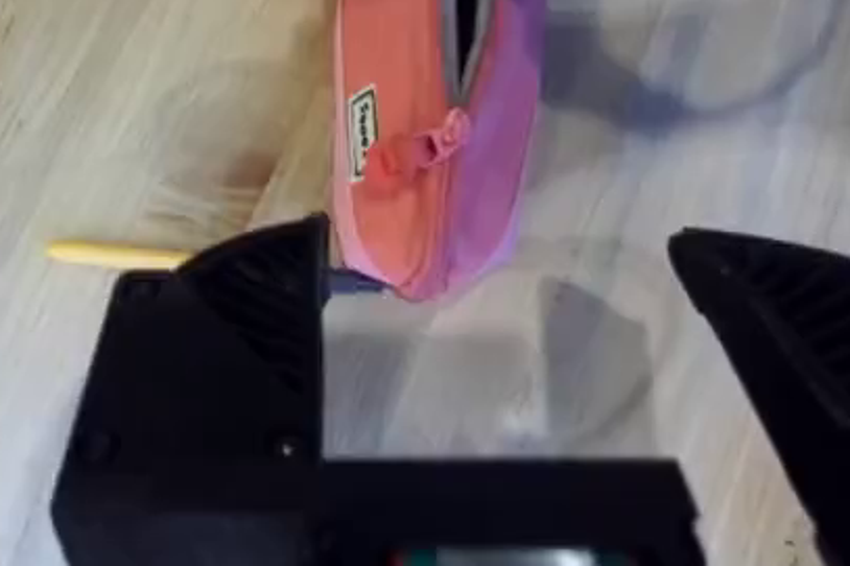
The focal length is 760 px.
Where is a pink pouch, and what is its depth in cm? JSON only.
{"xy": [425, 65], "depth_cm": 26.1}
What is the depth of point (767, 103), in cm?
35.5
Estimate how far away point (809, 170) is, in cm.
34.7
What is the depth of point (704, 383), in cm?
32.3
